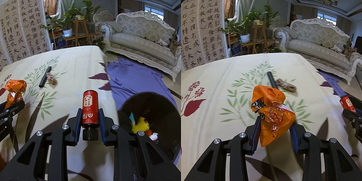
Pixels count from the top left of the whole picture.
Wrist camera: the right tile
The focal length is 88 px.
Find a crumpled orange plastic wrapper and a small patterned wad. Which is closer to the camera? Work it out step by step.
Crumpled orange plastic wrapper: at (274, 110), depth ≈ 9.6 cm
Small patterned wad: at (286, 85), depth ≈ 20.2 cm
Depths: 9.6 < 20.2
Answer: crumpled orange plastic wrapper
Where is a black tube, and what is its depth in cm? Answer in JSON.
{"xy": [272, 79], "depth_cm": 22.2}
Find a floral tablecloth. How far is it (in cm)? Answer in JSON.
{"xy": [209, 80], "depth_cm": 22.9}
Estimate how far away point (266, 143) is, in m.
0.086
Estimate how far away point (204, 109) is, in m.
0.154
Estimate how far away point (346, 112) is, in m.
0.129
